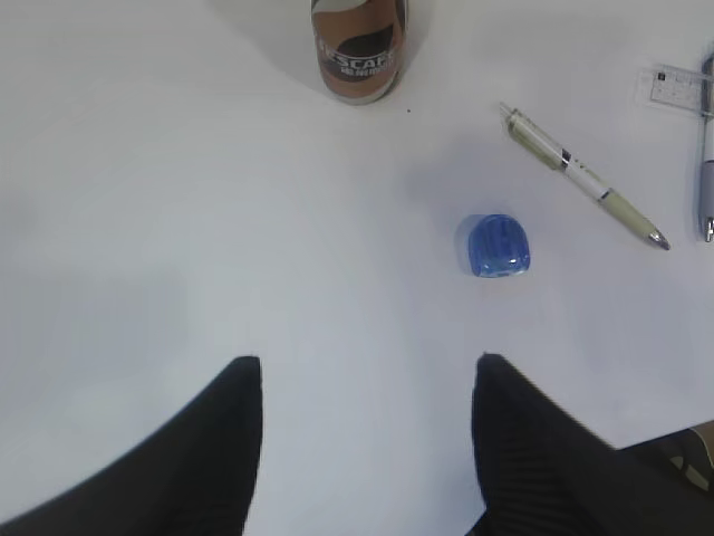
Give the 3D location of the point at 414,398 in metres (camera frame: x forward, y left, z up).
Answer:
(0.356, -0.036, -0.095)

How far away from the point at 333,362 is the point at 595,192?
0.685ft

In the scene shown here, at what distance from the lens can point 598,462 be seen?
78mm

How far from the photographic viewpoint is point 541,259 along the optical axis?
1.217 ft

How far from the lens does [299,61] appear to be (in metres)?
0.399

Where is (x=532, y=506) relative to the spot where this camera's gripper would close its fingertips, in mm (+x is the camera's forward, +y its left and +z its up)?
(-34, -25, -8)

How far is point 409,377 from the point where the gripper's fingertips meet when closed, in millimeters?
245

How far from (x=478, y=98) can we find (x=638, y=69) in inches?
4.57

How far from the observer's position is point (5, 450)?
1.160 ft

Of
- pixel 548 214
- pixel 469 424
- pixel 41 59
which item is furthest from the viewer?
pixel 41 59

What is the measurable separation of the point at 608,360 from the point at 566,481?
0.318 m

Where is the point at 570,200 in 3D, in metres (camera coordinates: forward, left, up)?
(0.378, -0.145, 0.034)

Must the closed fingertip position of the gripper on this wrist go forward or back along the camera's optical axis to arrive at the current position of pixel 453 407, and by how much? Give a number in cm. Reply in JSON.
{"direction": "forward", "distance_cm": 23.4}

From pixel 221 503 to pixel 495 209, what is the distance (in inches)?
12.54

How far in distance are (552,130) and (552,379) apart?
17.1cm

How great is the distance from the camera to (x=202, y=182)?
0.384 metres

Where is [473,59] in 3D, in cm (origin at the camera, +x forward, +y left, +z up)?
(39.8, -8.3, 13.8)

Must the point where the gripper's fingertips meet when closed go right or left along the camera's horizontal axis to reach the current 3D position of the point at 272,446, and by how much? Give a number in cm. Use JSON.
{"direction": "left", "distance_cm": 5.7}

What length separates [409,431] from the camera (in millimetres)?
352

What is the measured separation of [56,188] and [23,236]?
0.127ft

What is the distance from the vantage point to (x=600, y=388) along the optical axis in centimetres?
35.6

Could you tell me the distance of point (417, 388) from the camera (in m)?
0.357

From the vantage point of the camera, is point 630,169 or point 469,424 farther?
point 630,169

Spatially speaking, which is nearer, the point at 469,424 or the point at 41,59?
the point at 469,424

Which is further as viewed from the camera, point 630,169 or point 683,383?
point 630,169

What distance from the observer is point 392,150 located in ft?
1.268

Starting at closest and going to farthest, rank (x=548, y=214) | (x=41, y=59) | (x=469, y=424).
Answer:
(x=469, y=424), (x=548, y=214), (x=41, y=59)
